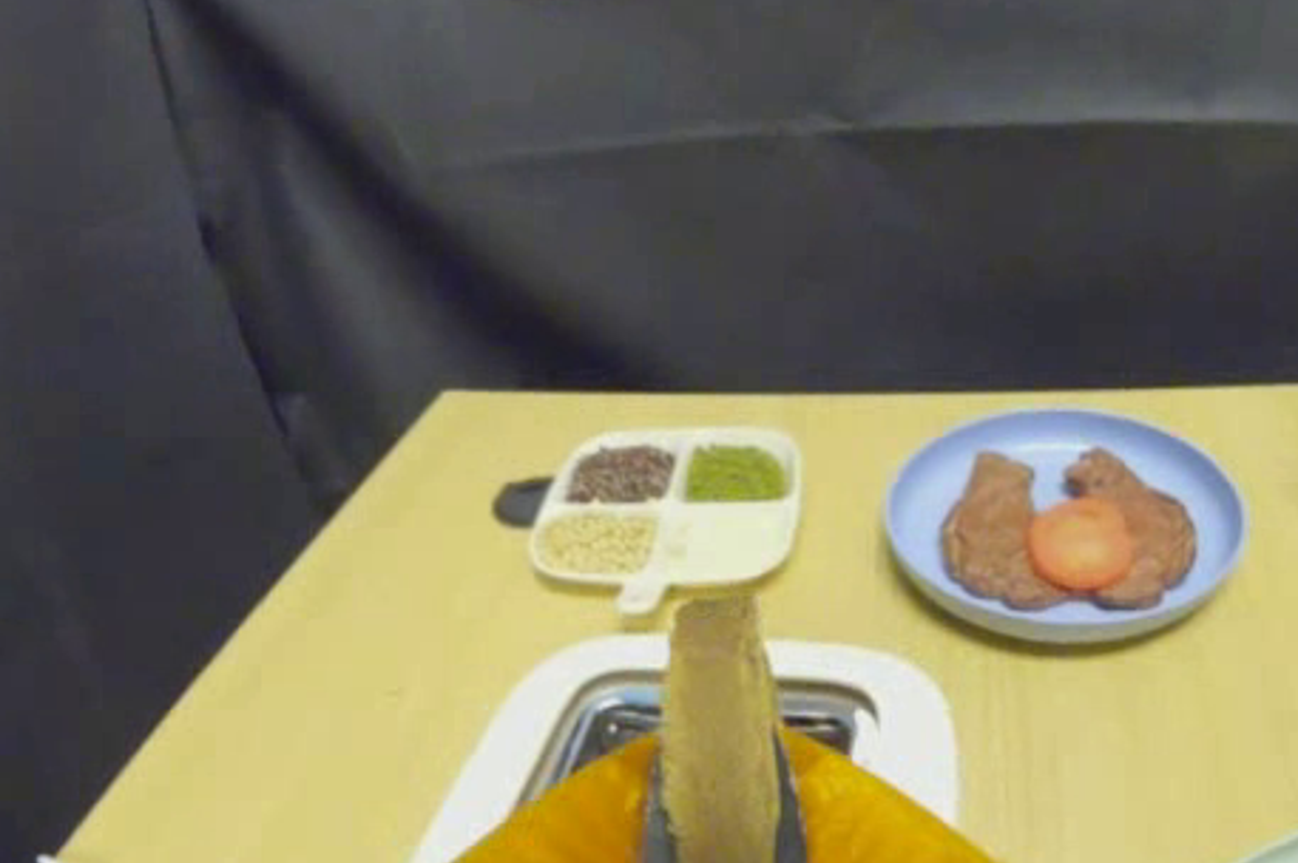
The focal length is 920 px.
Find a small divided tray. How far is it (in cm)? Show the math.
Pixel: (620, 540)
Edge pixels: (535, 520), (796, 520)
Span in the image = 796 - 535 = 261 px
Real span ≈ 16.6 cm
Depth = focal length × real span / span in the image = 920 × 16.6 / 261 = 58.5 cm
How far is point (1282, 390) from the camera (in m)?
0.633
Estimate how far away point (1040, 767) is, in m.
0.352
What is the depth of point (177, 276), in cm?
74.6
